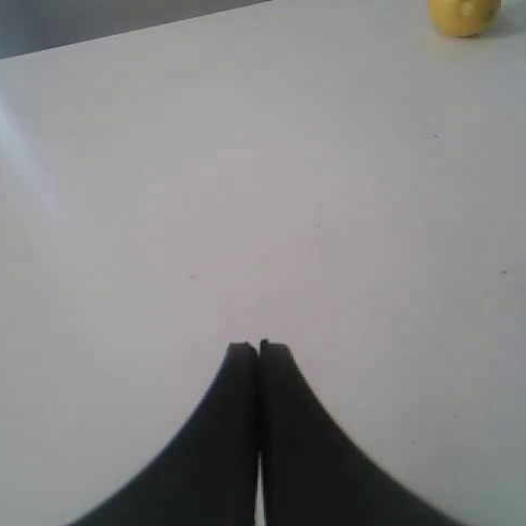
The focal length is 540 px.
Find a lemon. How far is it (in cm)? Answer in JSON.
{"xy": [455, 16], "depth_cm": 47.1}
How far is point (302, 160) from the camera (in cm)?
39.2
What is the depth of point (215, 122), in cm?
46.3
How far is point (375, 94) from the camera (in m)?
0.448
